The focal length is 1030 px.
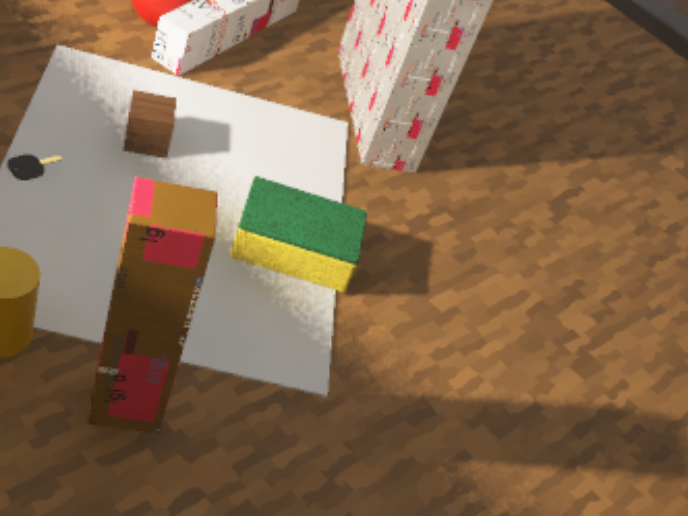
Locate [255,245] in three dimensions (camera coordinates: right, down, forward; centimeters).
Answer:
(-7.3, -1.0, 83.8)

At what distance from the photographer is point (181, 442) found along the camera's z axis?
715mm

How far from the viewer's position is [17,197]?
0.829m

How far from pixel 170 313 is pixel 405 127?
16.21 inches

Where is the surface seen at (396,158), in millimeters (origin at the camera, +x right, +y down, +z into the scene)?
(50, -96, 997)

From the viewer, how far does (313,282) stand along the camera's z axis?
858 mm

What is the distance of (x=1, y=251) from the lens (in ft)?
2.298

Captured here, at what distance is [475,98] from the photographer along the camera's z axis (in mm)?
1142

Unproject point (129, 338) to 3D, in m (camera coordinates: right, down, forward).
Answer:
(-0.135, 0.051, 0.641)

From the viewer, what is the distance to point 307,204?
2.846 ft

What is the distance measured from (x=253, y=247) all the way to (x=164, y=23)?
0.282 meters

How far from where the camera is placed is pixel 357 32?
3.488 feet

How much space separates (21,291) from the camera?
68.2cm

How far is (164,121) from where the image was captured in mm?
891
